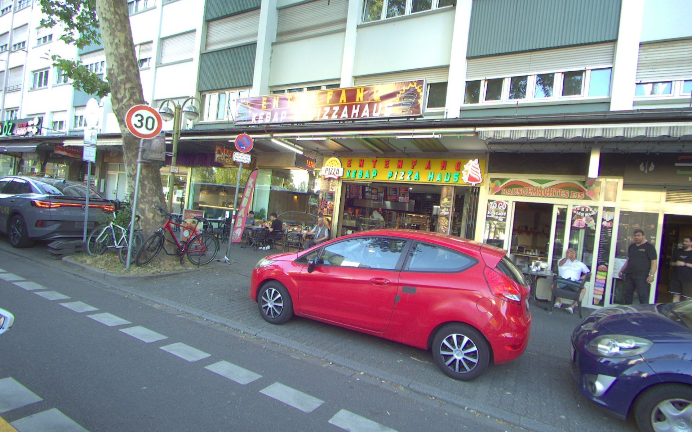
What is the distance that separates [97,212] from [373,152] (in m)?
7.14

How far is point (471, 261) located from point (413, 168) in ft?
20.9

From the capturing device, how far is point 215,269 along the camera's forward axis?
7696 millimetres

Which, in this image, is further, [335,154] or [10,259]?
[335,154]

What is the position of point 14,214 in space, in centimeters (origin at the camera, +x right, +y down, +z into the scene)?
(-765, -24, 818)

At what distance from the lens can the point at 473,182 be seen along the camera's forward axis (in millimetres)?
9152

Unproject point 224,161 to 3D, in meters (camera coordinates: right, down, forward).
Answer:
(-4.08, -2.06, 11.83)

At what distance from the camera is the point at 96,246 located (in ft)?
24.6

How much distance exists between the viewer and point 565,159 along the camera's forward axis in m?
8.30

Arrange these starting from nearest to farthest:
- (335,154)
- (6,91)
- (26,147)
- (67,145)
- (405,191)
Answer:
(335,154), (405,191), (67,145), (26,147), (6,91)

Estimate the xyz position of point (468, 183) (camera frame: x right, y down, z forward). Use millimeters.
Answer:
(3131, -1053, 9233)

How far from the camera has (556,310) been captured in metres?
7.42

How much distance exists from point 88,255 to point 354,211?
12.4 meters

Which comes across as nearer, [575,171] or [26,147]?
[575,171]

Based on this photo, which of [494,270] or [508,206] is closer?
[494,270]

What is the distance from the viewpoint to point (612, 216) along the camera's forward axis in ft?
25.7

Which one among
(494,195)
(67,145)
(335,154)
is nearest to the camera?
(494,195)

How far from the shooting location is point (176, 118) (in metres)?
10.2

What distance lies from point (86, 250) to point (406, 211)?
12013 millimetres

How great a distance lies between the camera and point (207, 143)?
12.6 meters

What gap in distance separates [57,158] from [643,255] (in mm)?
27186

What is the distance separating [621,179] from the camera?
7.75 m

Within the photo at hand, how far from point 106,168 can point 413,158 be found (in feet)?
55.3
